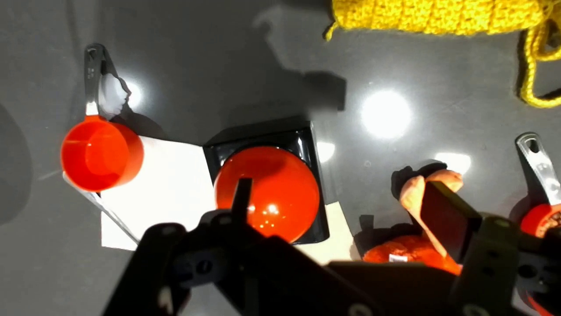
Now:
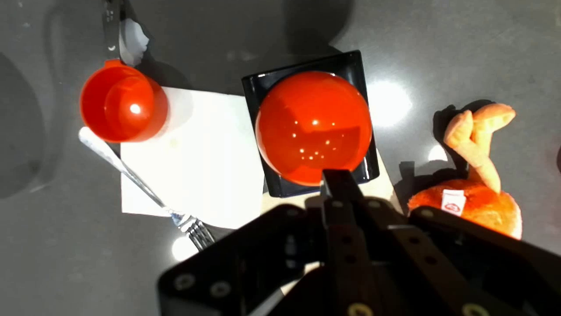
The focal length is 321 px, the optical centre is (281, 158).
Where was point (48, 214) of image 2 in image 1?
[35, 243]
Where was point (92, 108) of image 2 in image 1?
[71, 158]
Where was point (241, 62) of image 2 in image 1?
[212, 117]
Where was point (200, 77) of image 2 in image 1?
[175, 128]
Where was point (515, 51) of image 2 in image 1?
[468, 121]
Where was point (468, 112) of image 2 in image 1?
[420, 178]
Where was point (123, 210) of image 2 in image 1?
[103, 243]
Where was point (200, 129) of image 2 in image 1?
[174, 175]
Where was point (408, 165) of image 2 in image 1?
[368, 218]
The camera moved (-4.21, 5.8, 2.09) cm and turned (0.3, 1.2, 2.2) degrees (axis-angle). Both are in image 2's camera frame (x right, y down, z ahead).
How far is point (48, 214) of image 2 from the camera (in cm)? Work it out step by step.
In image 1: (35, 243)
Lens distortion: small
Corrected for the turn = (35, 243) rotated by (-0.3, -1.2, -2.2) degrees = (27, 256)
Disparity in y = 256 - 214 = 42 px
Pixels from centre = 256 - 158 = 98 px
Depth = (focal length * move down - pixels from centre * move ahead) / disparity = (321 * 5.8 - 98 * 2.09) / 42 = (1861.8 - 204.82) / 42 = 1656.98 / 42 = 39.5 cm
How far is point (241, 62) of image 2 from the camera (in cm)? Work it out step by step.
In image 1: (212, 117)
Lens distortion: small
Corrected for the turn = (212, 117) rotated by (-0.3, -1.2, -2.2) degrees = (203, 121)
Disparity in y = 121 - 62 = 59 px
Pixels from centre = 121 - 158 = -37 px
Depth = (focal length * move down - pixels from centre * move ahead) / disparity = (321 * 5.8 - (-37) * 2.09) / 59 = (1861.8 - (-77.33)) / 59 = 1939.13 / 59 = 32.9 cm
